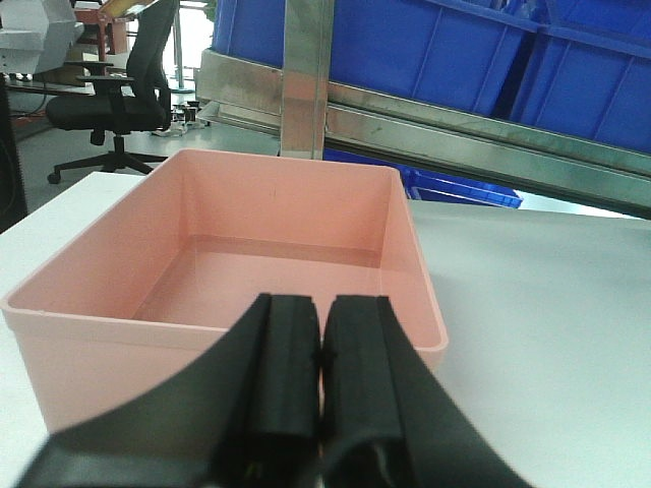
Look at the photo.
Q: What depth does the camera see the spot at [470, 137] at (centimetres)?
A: Approximately 75.3 centimetres
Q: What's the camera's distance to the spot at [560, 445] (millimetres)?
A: Approximately 336 millimetres
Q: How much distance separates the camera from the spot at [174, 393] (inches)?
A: Approximately 2.9 inches
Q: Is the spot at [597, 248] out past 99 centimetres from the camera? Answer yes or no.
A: No
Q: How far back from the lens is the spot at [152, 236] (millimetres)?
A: Approximately 449 millimetres
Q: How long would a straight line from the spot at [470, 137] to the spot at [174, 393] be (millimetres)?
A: Approximately 741 millimetres
